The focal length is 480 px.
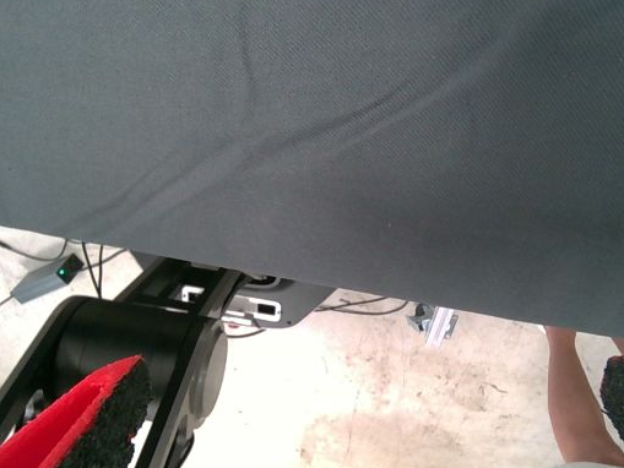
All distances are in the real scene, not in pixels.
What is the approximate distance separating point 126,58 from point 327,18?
0.226 ft

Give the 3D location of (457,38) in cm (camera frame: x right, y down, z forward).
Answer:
(4.5, -6.0, 14.6)

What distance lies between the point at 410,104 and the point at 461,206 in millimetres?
45

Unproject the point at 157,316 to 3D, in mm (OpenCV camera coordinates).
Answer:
(-165, 89, 509)

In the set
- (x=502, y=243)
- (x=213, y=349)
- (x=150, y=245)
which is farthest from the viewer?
(x=213, y=349)

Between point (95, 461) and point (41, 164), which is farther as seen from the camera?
point (41, 164)

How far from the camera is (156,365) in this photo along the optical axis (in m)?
0.469

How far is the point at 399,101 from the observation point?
16.0 centimetres

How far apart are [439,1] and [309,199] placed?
8.1 cm

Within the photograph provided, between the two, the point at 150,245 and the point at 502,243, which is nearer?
the point at 502,243

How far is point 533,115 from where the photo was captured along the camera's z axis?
15.6cm

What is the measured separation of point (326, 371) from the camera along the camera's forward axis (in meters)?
1.322

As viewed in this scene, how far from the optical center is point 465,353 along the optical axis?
3.937 ft

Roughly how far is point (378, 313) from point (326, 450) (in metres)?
0.680

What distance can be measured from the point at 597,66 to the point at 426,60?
5.3 cm

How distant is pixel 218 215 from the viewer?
0.196 metres

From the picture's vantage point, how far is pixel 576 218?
176 mm

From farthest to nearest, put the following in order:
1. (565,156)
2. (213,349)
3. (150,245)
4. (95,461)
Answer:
(213,349)
(150,245)
(565,156)
(95,461)

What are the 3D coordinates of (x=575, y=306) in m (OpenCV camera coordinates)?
(0.116, 0.032, 0.200)

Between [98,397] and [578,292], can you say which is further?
[578,292]

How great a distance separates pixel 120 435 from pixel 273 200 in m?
0.119

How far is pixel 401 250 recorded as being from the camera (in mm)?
195

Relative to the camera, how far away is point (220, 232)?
20.1cm
